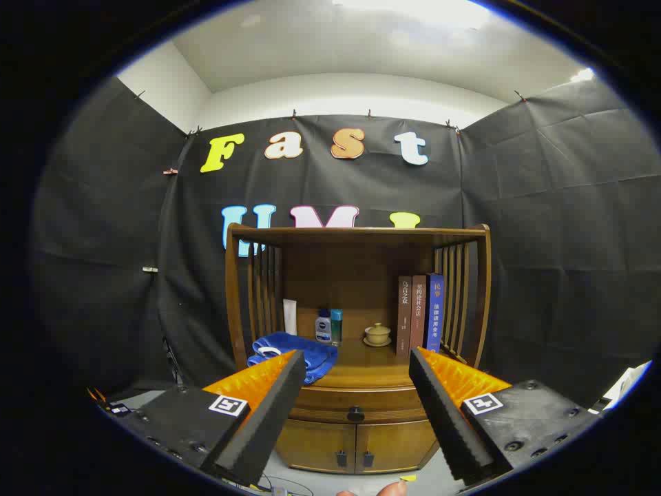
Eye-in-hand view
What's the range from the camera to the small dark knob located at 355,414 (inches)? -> About 13.9 in.
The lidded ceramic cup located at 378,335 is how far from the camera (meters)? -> About 0.621 m from the camera.
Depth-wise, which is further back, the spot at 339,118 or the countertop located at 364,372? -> The spot at 339,118 is further.
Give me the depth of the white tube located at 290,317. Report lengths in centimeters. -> Depth: 68.7 cm.
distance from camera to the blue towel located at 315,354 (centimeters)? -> Somewhere near 47.9 cm.
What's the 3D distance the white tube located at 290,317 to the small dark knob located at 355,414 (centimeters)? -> Somewhere around 40.5 cm.
